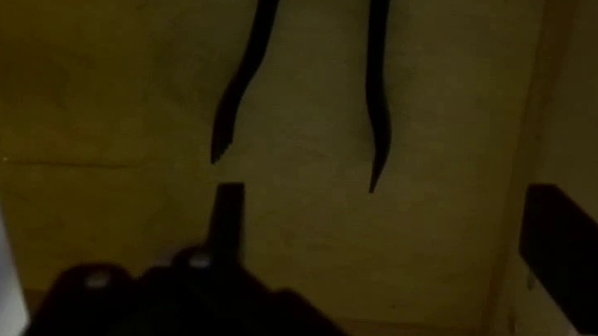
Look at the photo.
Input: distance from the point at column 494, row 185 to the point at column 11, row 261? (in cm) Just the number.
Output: 21.0
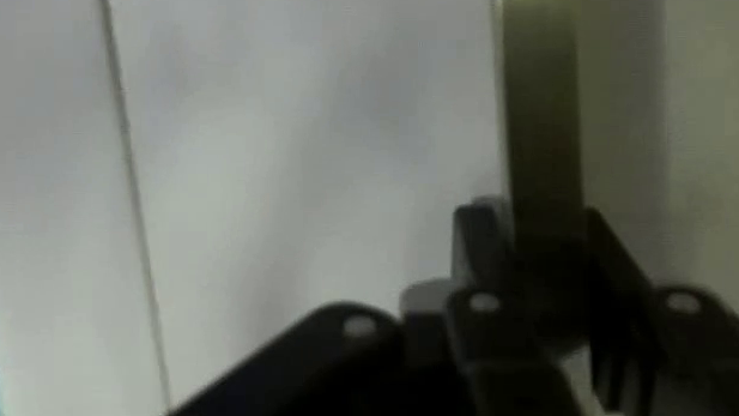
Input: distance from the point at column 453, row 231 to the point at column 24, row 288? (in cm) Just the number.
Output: 9.6
